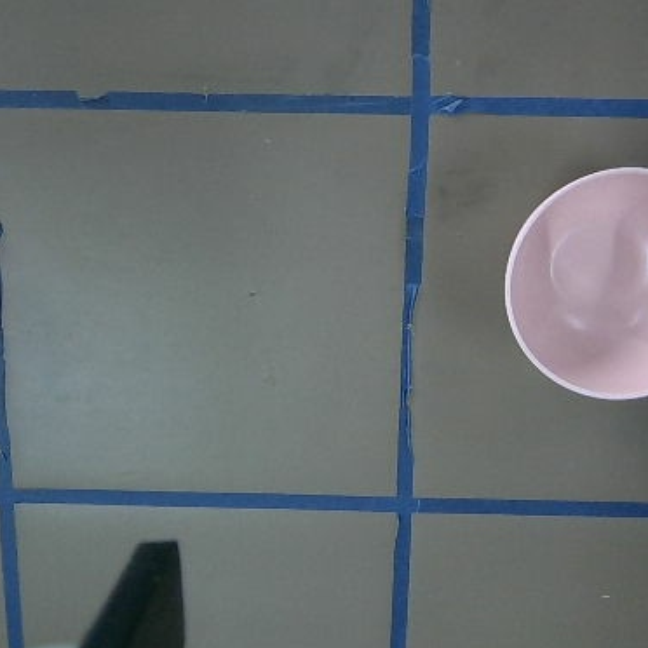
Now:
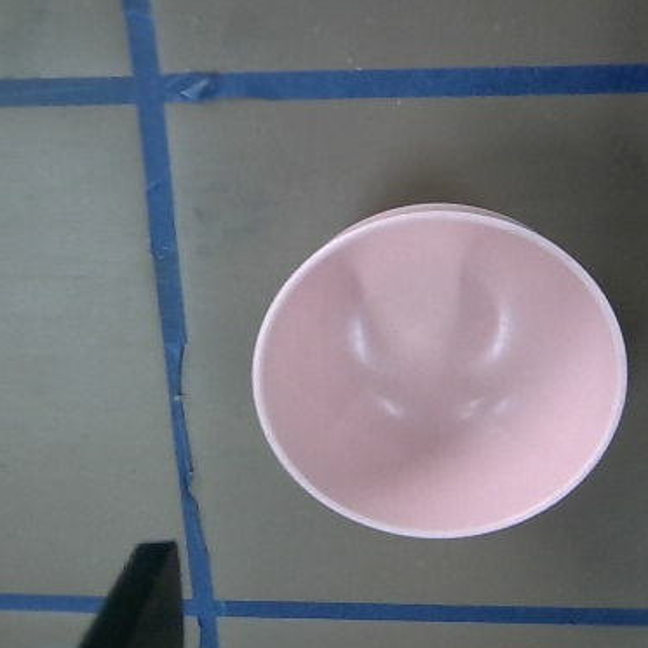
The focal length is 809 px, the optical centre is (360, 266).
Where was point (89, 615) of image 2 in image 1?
[313, 512]
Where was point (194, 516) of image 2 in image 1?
[407, 424]
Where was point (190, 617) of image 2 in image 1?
[392, 513]
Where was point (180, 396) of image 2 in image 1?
[410, 325]
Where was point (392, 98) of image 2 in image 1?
[578, 117]
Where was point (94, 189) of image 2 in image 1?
[374, 171]
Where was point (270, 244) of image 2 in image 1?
[488, 213]
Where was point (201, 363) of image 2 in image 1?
[428, 300]
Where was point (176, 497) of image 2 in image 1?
[394, 408]
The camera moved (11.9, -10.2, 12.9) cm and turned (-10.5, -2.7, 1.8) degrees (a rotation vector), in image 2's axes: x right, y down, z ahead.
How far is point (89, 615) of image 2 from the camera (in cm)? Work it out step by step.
In image 1: (313, 512)
Lens distortion: small
With the camera's turn undone = (313, 512) rotated by (10.5, 2.7, -1.8) degrees = (357, 357)
Shift in x = 357 − 89 = 268 px
Pixels from centre = 357 − 360 = -3 px
Depth = (focal length × move right − pixels from centre × move ahead) / shift = (809 × 11.9 − (-3) × 12.9) / 268 = (9627.1 − (-38.7)) / 268 = 9665.8 / 268 = 36.1 cm
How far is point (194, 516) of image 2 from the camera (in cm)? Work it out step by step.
In image 1: (407, 424)
Lens distortion: small
With the camera's turn undone = (407, 424) rotated by (10.5, 2.7, -1.8) degrees = (447, 272)
Shift in x = 447 − 194 = 253 px
Pixels from centre = 447 − 360 = 87 px
Depth = (focal length × move right − pixels from centre × move ahead) / shift = (809 × 11.9 − 87 × 12.9) / 253 = (9627.1 − 1122.3) / 253 = 8504.8 / 253 = 33.6 cm
